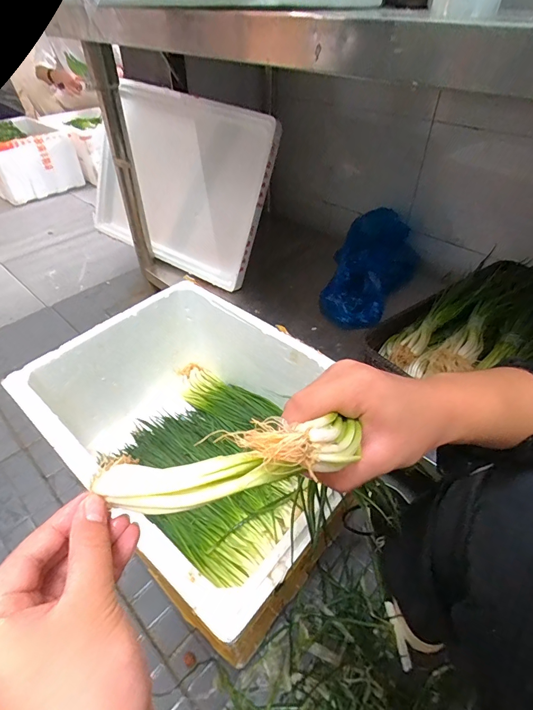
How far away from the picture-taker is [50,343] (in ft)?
3.823

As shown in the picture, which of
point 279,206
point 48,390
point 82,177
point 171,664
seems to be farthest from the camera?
point 82,177

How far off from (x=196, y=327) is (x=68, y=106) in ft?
6.465

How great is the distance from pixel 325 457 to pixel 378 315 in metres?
0.852

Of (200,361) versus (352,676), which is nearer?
(352,676)

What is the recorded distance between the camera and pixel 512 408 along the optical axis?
0.281 meters

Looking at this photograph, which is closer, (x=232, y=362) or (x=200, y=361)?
(x=232, y=362)

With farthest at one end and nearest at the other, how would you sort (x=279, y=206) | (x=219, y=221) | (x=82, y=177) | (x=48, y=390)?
(x=82, y=177)
(x=279, y=206)
(x=219, y=221)
(x=48, y=390)

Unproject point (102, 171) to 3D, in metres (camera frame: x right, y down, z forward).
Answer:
(-0.501, -0.561, 1.156)

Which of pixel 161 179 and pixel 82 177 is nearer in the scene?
pixel 161 179

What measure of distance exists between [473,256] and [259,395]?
2.705ft

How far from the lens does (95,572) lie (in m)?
0.201

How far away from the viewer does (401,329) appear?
879 millimetres

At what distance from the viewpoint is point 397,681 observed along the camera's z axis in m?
0.610

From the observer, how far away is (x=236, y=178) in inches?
37.84

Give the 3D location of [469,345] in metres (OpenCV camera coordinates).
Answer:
(0.377, -0.018, 0.701)

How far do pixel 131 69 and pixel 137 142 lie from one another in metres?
0.197

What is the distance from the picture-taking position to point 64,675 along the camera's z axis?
168 mm

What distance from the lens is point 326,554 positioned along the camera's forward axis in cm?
75.0

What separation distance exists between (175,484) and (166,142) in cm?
102.1

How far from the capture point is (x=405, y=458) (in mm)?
263

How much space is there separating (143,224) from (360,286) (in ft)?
2.055

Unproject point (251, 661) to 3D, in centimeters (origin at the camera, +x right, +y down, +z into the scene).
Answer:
(-2.4, 51.6, 63.5)
